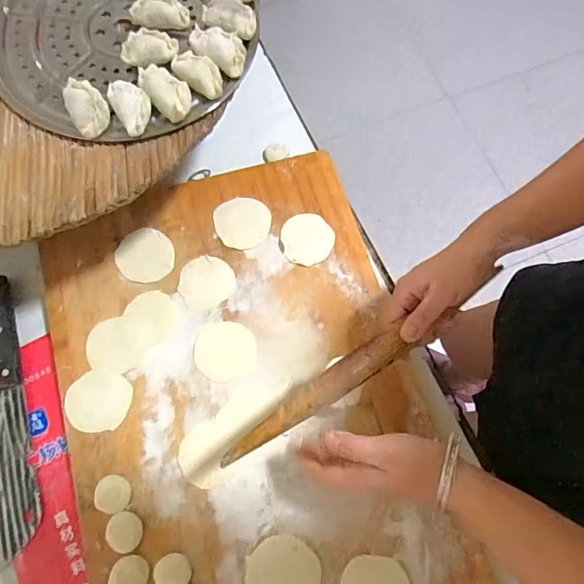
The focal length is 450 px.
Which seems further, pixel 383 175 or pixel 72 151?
pixel 383 175

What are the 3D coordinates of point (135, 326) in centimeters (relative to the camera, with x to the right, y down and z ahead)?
(-17.4, 3.9, 49.9)

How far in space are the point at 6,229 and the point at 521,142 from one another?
63.13 inches

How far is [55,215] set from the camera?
1.270ft

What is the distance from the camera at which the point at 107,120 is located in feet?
1.312

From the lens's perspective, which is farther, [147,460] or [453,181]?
[453,181]

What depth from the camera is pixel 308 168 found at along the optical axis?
570 mm

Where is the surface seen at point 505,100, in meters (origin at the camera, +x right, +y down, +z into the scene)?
(0.725, -0.650, 1.524)

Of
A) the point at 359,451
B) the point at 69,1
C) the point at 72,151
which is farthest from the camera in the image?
the point at 69,1

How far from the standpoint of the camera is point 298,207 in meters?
0.553

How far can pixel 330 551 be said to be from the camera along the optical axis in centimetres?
44.2

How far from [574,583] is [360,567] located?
0.202 metres

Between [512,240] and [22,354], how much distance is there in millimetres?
524

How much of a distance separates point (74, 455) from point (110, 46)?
1.354 ft

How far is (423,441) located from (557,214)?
228mm

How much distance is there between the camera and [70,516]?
462mm

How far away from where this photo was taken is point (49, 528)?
0.454 meters

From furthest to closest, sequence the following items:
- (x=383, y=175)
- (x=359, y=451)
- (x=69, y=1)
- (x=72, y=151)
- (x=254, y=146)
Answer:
1. (x=383, y=175)
2. (x=254, y=146)
3. (x=69, y=1)
4. (x=72, y=151)
5. (x=359, y=451)

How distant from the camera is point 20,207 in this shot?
39.0 cm

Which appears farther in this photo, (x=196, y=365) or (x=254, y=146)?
(x=254, y=146)

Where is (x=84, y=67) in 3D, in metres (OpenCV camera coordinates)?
(-0.200, -0.217, 0.434)

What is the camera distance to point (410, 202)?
4.841 ft

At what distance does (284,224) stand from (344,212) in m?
0.078
